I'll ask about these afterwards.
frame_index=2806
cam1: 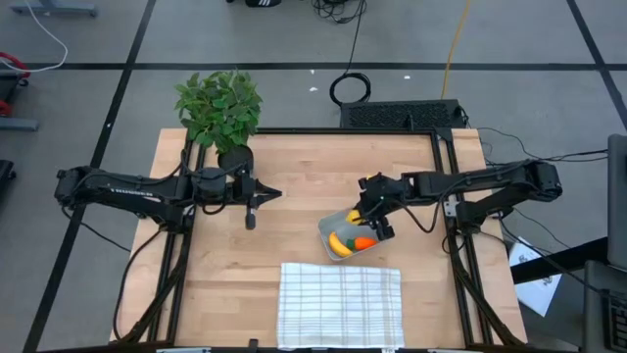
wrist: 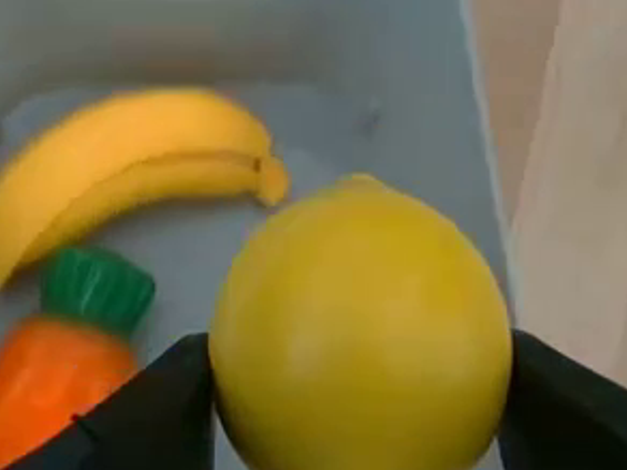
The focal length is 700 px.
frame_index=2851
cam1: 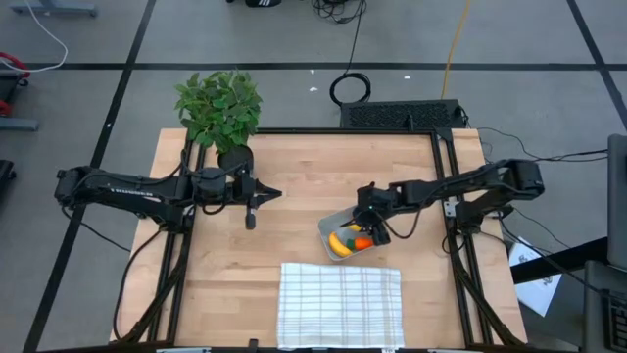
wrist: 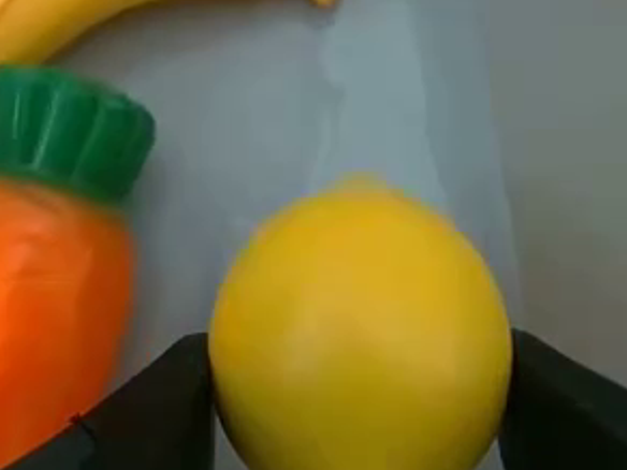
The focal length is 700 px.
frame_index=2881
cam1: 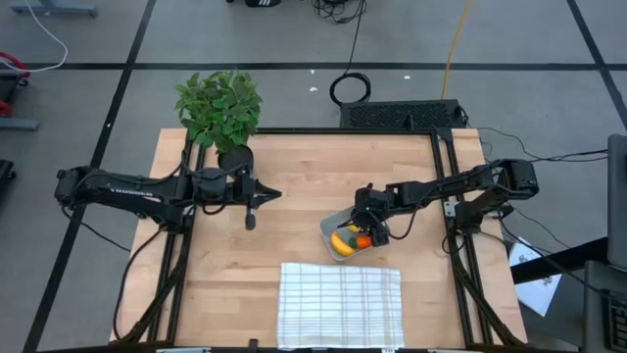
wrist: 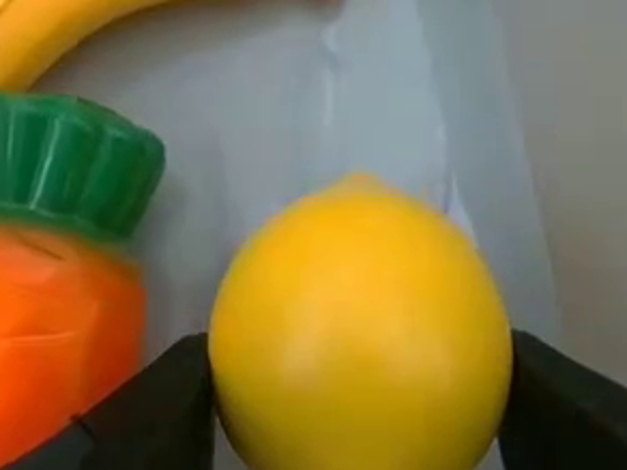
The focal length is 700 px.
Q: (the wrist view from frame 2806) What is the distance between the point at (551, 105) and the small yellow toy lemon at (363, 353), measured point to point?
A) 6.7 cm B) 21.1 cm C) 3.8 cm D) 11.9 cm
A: B)
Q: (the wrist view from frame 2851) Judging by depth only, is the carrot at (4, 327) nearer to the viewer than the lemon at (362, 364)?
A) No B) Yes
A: A)
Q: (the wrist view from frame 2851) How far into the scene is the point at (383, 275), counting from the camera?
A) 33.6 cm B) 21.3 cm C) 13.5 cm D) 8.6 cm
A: D)
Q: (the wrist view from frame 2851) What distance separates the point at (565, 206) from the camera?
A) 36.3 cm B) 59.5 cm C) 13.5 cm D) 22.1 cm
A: C)
